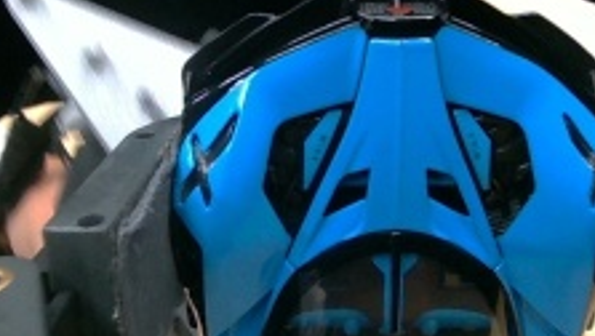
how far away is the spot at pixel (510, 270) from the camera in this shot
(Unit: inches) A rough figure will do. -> Somewhere near 3in.
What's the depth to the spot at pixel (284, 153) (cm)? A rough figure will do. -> Roughly 7cm from the viewpoint.
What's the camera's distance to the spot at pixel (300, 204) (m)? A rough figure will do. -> It's about 0.07m away.
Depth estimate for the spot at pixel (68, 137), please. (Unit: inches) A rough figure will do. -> Estimated at 8in.
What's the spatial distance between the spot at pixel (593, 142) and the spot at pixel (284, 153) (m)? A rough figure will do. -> Around 0.04m, point to point.
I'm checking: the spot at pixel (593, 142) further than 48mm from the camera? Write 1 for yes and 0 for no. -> 1
